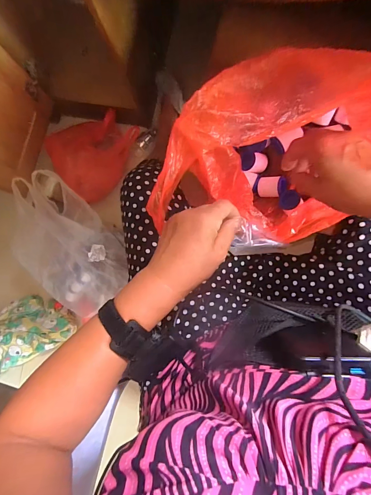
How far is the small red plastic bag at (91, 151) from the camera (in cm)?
86.6
